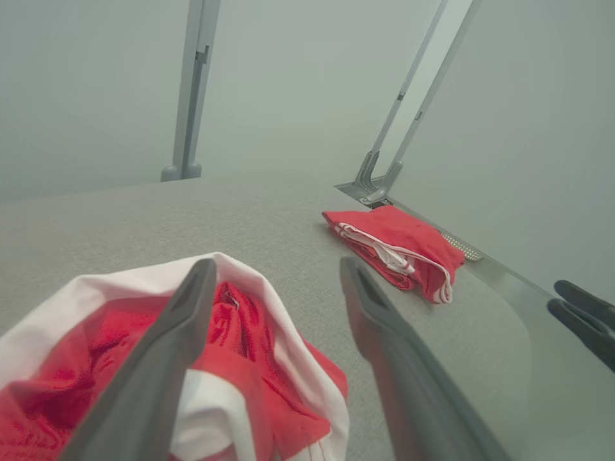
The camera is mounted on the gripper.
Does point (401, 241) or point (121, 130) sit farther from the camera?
point (121, 130)
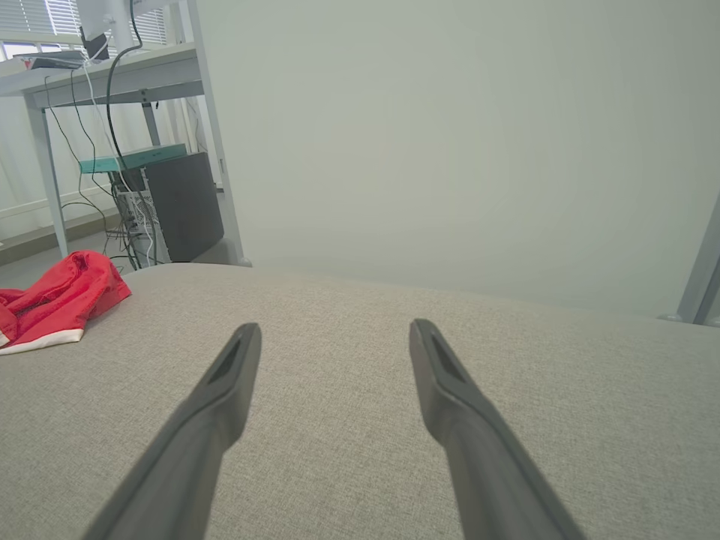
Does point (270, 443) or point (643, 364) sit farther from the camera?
point (643, 364)
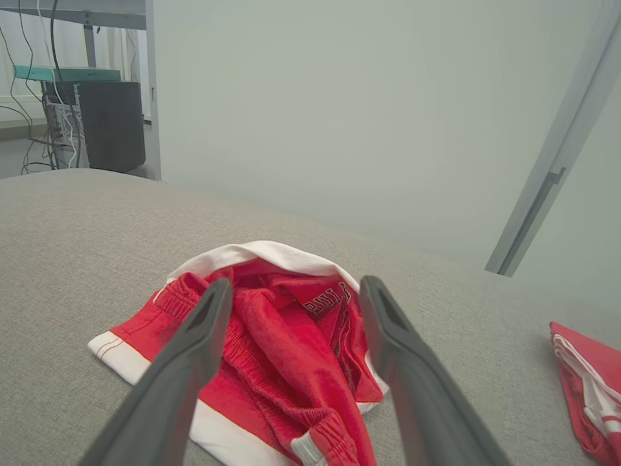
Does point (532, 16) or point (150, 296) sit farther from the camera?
point (532, 16)
